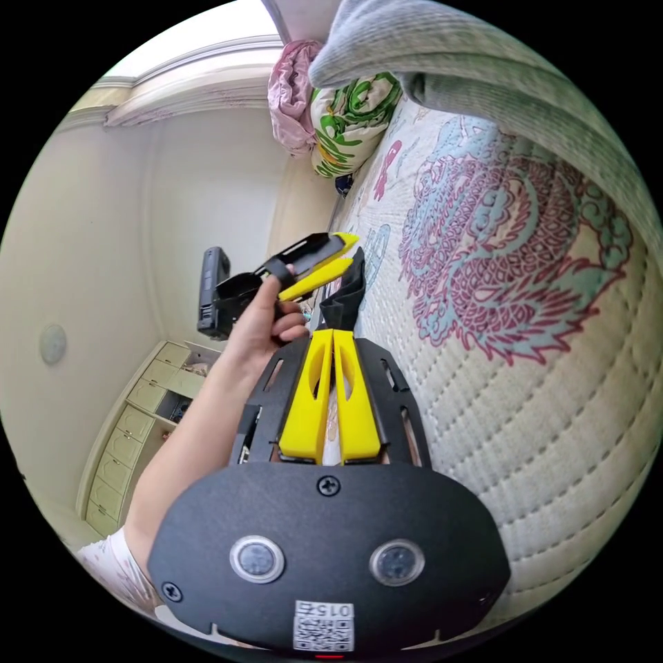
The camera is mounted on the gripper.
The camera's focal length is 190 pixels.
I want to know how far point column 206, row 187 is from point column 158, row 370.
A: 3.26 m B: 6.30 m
A: 3.26 m
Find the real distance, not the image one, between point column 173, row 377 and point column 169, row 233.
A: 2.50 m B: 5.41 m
A: 2.50 m
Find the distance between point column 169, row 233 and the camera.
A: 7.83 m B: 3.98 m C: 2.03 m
C: 2.03 m
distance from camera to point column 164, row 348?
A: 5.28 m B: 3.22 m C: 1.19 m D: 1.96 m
B: 3.22 m
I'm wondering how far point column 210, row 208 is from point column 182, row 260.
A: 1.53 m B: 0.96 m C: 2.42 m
B: 0.96 m
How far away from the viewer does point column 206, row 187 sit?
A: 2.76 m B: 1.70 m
B: 1.70 m
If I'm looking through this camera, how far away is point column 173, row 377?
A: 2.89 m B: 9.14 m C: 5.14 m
A: 2.89 m
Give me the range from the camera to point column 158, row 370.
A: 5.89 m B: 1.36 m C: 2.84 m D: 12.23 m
C: 2.84 m
